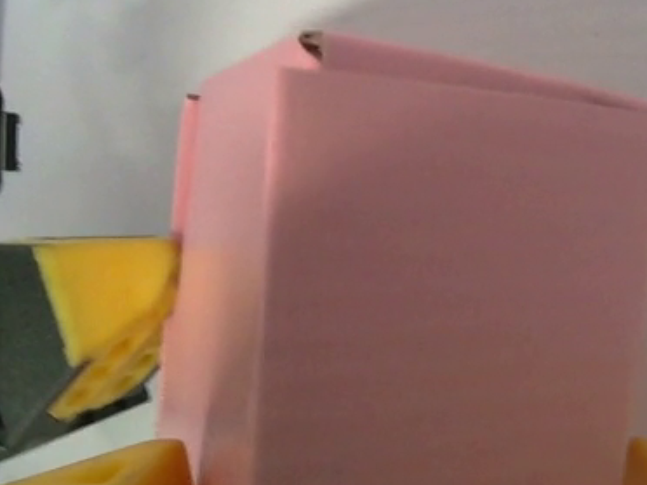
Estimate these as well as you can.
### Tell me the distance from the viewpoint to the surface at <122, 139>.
358 mm

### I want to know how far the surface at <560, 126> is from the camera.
70 mm

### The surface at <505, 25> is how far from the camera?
150 mm

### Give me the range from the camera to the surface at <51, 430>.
221 mm

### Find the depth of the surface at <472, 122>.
68 mm

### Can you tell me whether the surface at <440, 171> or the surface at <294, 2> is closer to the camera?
the surface at <440, 171>

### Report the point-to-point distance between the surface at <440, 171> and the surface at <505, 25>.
97 mm

